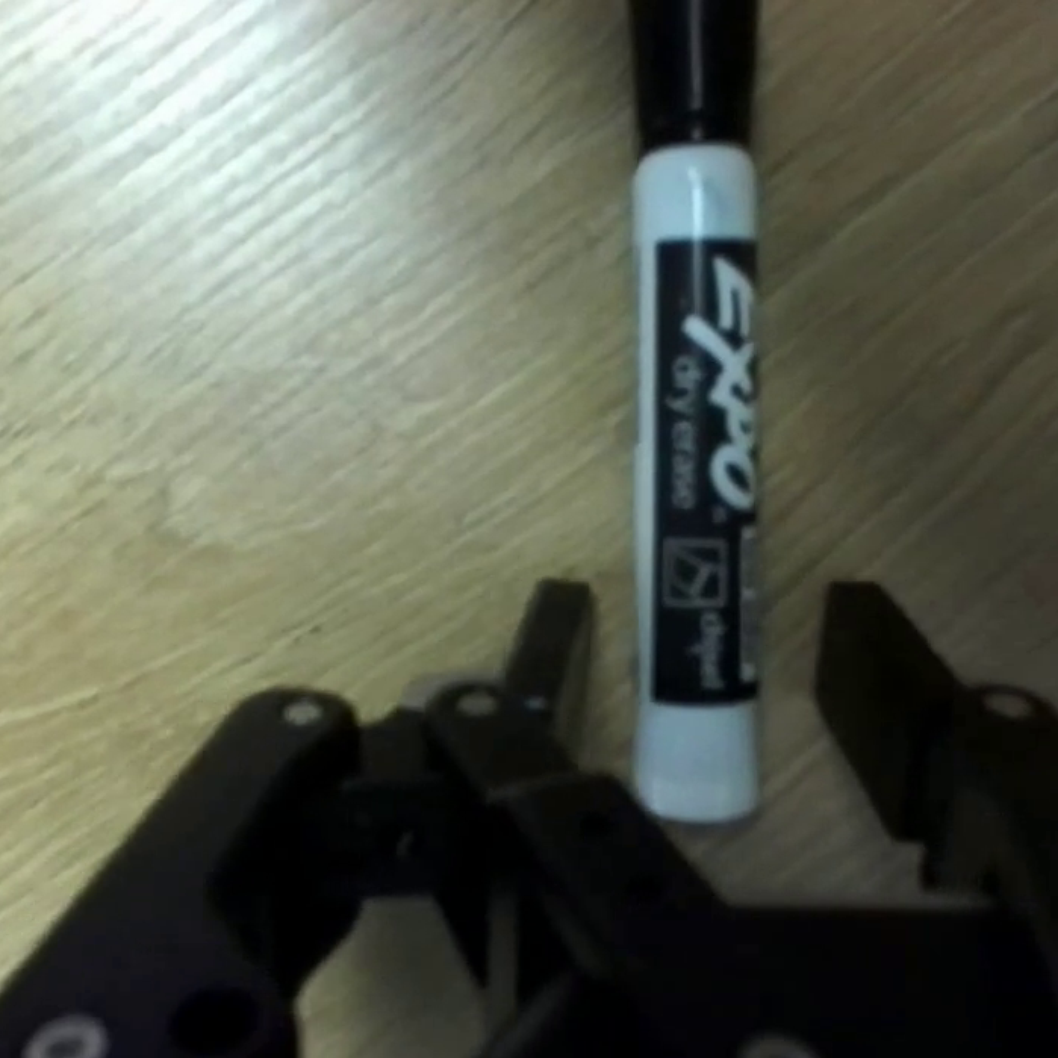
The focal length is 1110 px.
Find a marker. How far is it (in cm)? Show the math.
Location: (697, 469)
Edges: (640, 412), (758, 412)
Size in the image = 758 - 640 = 118 px
Real size ~ 1.6 cm
Distance = focal length * real size / size in the image = 1110 * 1.6 / 118 = 15.1 cm
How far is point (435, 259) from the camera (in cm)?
16.0
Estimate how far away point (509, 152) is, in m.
0.158
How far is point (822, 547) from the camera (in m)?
0.169
